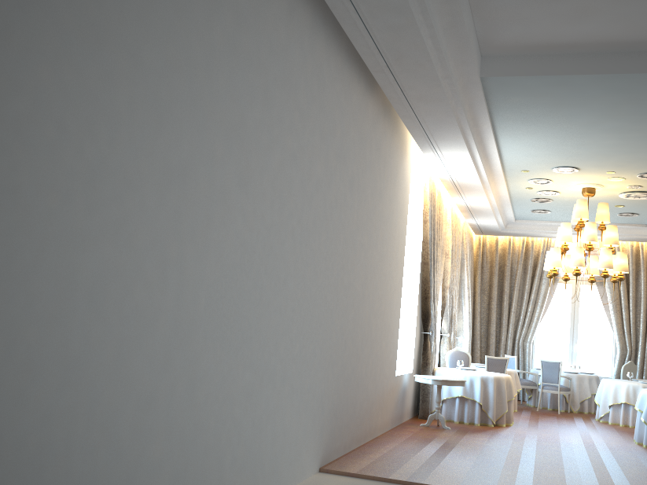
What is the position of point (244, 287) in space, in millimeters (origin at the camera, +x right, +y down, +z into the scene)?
(-566, 323, 5032)

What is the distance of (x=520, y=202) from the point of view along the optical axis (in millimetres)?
14519

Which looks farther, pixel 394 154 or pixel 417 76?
pixel 394 154

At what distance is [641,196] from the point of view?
42.4ft

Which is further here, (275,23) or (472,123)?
(472,123)

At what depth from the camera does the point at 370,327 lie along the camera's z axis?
8658 mm

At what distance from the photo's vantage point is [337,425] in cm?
747

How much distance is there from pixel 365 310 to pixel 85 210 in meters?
5.44

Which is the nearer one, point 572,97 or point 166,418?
point 166,418

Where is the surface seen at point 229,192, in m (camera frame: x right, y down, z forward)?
(-0.64, -0.34, 4.72)

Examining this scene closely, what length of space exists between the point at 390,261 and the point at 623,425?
6812 millimetres

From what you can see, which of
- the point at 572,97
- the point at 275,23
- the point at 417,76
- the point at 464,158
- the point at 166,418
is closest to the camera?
the point at 166,418

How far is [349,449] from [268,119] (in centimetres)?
431

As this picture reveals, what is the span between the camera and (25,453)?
117 inches

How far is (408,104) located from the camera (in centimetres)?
817

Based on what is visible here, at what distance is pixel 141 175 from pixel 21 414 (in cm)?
136

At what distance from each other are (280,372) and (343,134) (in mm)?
2665

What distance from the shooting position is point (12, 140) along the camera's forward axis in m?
2.84

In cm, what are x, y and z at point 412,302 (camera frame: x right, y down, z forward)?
(150, 101, 1171)

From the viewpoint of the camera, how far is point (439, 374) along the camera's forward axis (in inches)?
466

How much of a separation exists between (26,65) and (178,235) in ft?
4.76

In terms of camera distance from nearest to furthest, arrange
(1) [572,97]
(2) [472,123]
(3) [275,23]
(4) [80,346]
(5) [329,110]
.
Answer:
(4) [80,346]
(3) [275,23]
(5) [329,110]
(1) [572,97]
(2) [472,123]

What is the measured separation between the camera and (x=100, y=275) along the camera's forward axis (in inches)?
135
